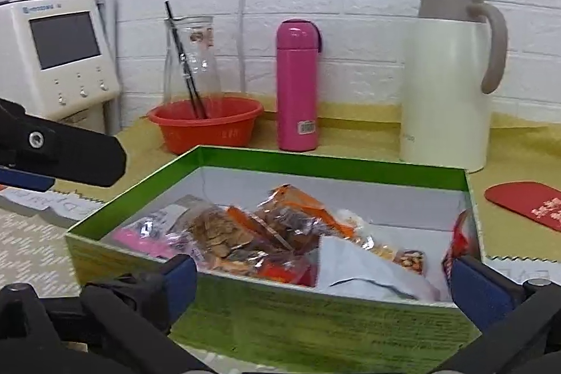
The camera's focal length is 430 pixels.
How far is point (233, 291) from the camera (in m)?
0.232
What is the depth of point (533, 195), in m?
0.495
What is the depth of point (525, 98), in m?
0.647
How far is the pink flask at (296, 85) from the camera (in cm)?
67.6
